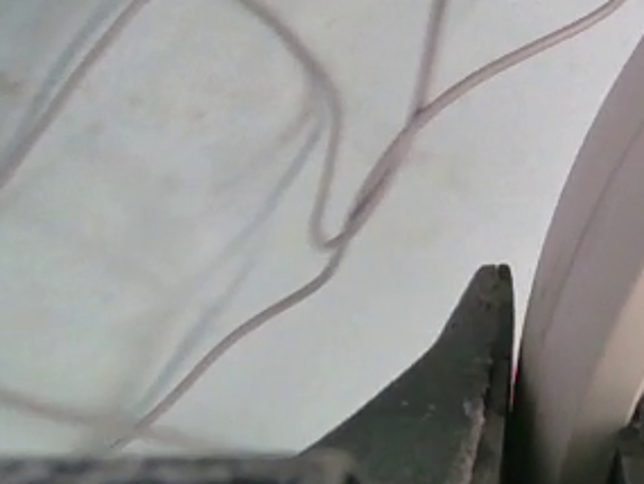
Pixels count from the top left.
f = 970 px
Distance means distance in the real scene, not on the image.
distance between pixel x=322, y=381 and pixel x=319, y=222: 0.069 m
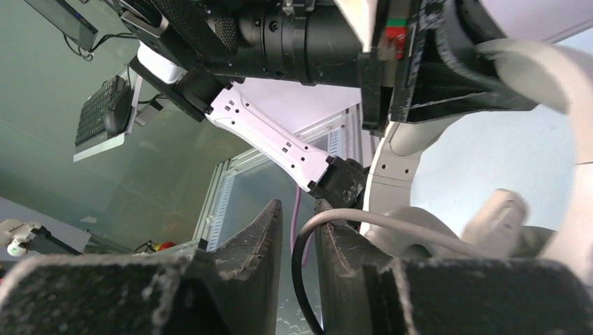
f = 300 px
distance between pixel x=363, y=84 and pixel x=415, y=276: 0.131 m
